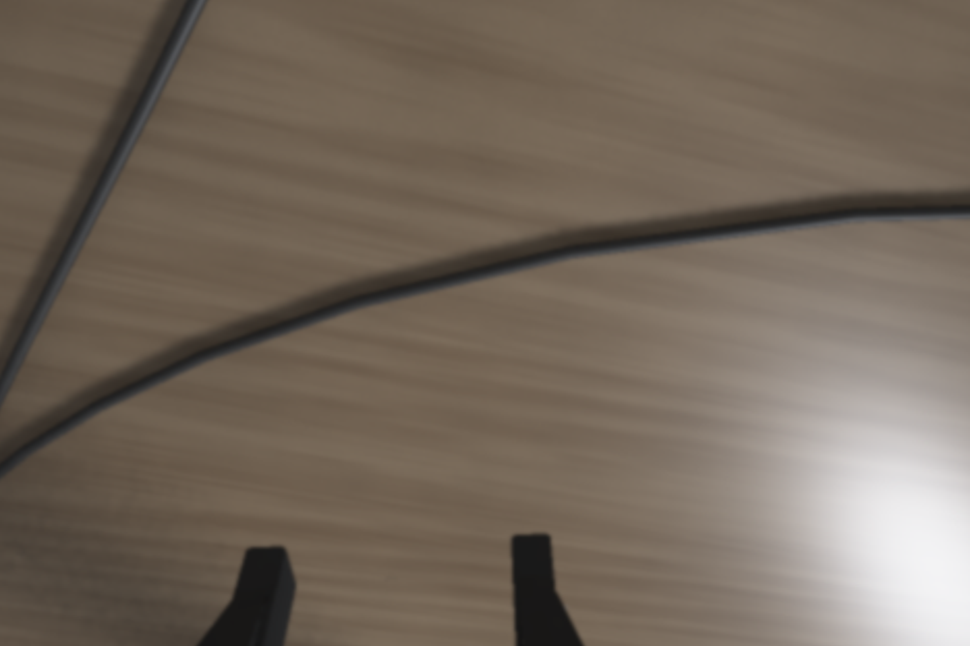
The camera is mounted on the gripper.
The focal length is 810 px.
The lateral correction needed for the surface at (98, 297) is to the left.
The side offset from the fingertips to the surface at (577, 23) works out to 3 cm right.
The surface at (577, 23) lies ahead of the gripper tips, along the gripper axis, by 10 cm.
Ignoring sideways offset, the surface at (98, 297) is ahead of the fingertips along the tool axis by 10 cm.
